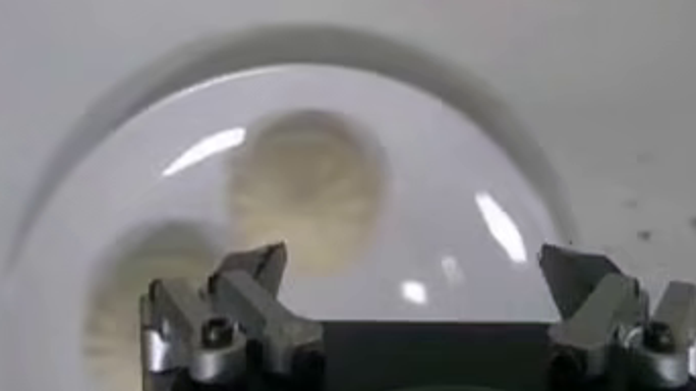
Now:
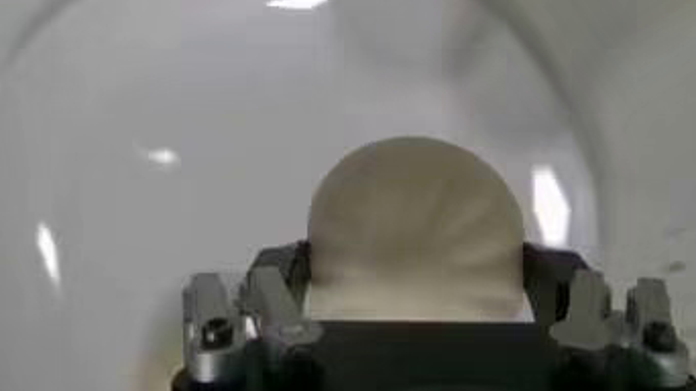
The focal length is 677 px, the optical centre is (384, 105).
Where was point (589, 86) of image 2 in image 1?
[509, 110]
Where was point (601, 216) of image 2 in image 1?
[555, 216]
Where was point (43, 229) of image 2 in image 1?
out of view
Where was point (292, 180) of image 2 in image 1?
[284, 281]
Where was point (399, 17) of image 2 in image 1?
[325, 112]
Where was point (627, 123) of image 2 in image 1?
[554, 128]
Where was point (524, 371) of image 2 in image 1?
on the gripper
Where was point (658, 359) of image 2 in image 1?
on the gripper
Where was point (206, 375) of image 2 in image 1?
on the gripper
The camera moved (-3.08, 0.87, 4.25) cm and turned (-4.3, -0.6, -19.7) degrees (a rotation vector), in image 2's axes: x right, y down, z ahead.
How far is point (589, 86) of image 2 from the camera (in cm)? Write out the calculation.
Same point in image 1: (509, 110)
Lens distortion: small
Corrected for the turn = (509, 110) rotated by (4.3, 0.6, 19.7) degrees = (516, 103)
Disparity in x = 516 − 589 = -73 px
Pixels from centre = 516 − 384 = 132 px
Depth = (focal length × move right − pixels from centre × move ahead) / disparity = (677 × (-3.08) − 132 × 4.25) / (-73) = (-2085.16 − 561) / (-73) = -2646.16 / (-73) = 36.2 cm
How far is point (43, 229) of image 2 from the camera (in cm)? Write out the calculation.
Same point in image 1: out of view, so can't triangulate
Depth by eye ≈ 33.0 cm
